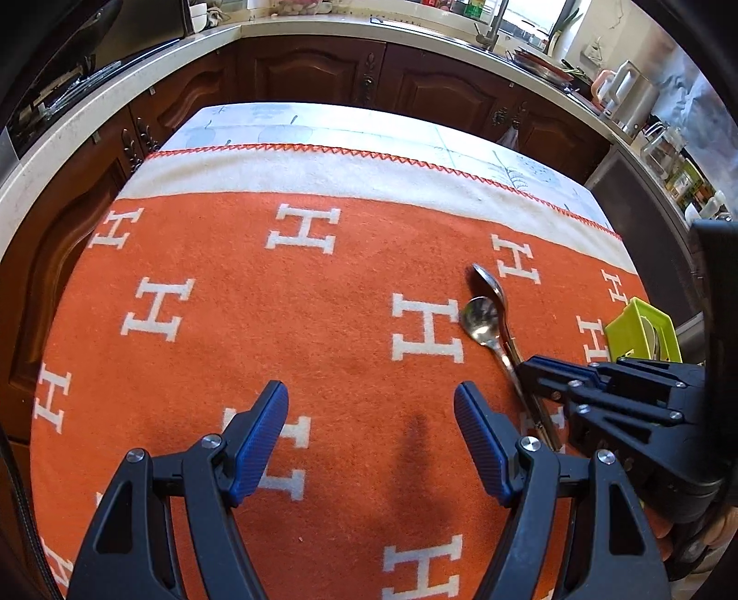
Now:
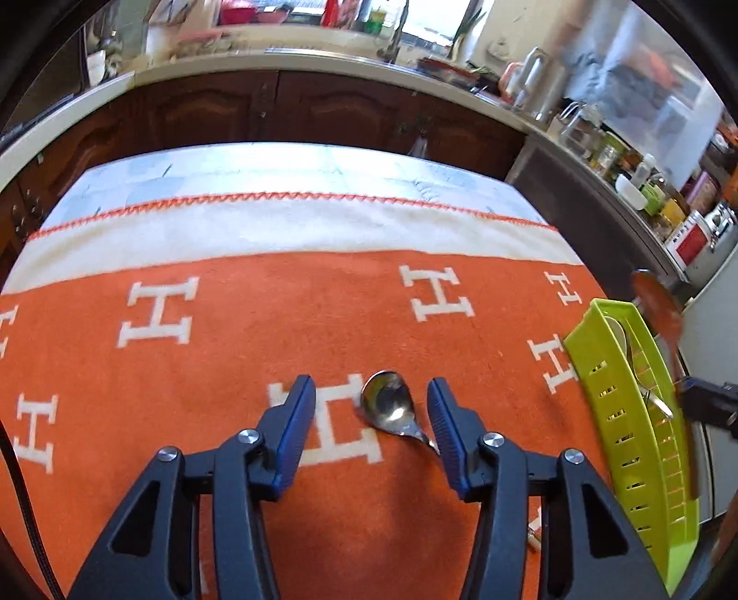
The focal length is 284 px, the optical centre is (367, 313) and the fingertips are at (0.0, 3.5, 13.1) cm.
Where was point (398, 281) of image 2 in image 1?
[489, 244]
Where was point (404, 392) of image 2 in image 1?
[491, 314]
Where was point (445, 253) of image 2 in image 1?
[526, 233]
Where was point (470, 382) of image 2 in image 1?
[529, 329]
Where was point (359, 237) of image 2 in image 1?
[462, 205]
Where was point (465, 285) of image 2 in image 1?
[537, 260]
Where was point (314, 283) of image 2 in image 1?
[428, 231]
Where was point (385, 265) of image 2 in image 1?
[481, 230]
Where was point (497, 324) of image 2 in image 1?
[556, 295]
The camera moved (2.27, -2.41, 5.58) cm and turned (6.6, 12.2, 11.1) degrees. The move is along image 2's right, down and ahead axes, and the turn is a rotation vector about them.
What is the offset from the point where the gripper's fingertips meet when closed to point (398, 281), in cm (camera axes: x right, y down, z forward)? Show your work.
In image 1: (489, 244)
Lens distortion: too large to triangulate
Depth by eye ≈ 18.3 cm
Right of the camera = (x − centre x) × depth / focal length = (398 − 367) × 18.3 / 284 = 2.0 cm
Down from the camera = (y − centre y) × depth / focal length = (281 − 313) × 18.3 / 284 = -2.1 cm
Offset = (right, down, depth) − fingertips = (2.0, -2.1, 18.3) − (0.0, 3.5, 13.1) = (2.0, -5.6, 5.2) cm
Between the fingers? no
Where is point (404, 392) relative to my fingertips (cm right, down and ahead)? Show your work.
In image 1: (491, 314)
Lens distortion: small
With the camera's turn undone = (491, 314) rotated by (-6.6, -12.2, -11.1) degrees = (426, 329)
Disparity in y = 329 − 392 = -63 px
Pixels from centre = 329 − 313 = 16 px
Depth = (focal length × move down − pixels from centre × move ahead) / disparity = (284 × (-2.41) − 16 × 5.58) / (-63) = (-684.44 − 89.28) / (-63) = -773.72 / (-63) = 12.3 cm
Right of the camera = (x − centre x) × depth / focal length = (404 − 367) × 12.3 / 284 = 1.6 cm
Down from the camera = (y − centre y) × depth / focal length = (392 − 313) × 12.3 / 284 = 3.4 cm
Offset = (right, down, depth) − fingertips = (1.6, 3.4, 12.3) − (0.0, 3.5, 13.1) = (1.6, -0.1, -0.8) cm
Between the fingers? yes
